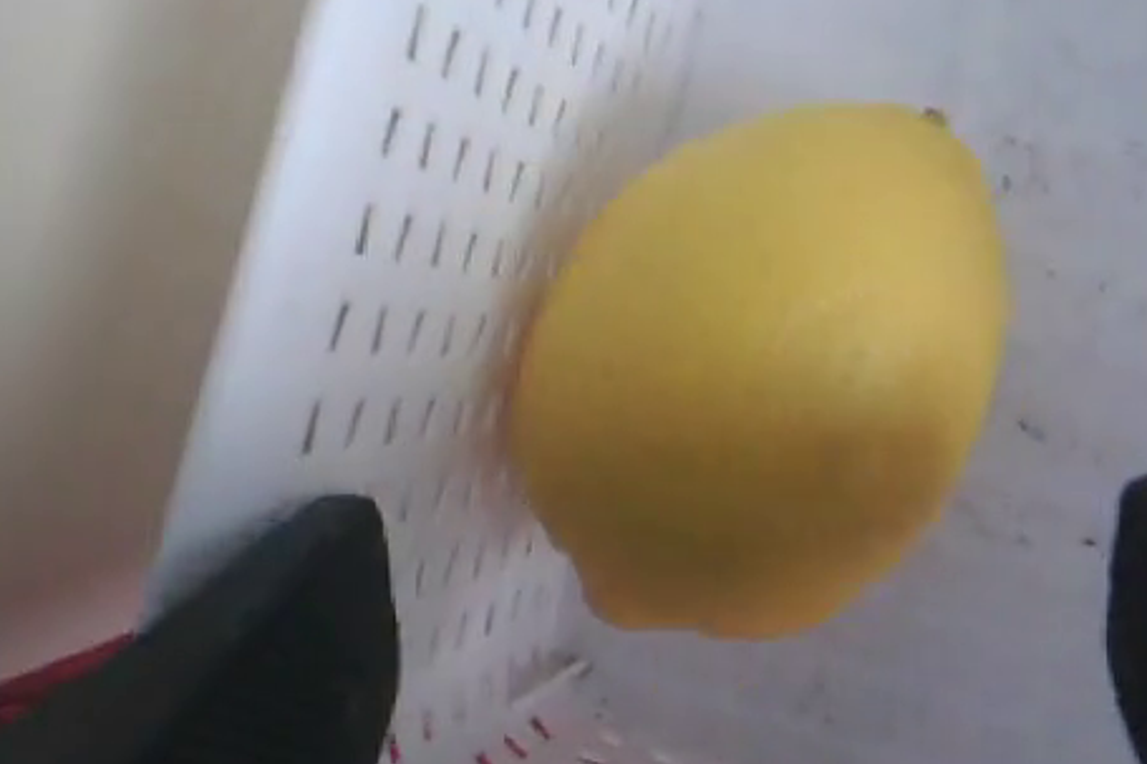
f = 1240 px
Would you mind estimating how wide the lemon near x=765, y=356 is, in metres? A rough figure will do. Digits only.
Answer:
0.06
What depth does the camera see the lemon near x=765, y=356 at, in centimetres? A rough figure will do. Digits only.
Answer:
13
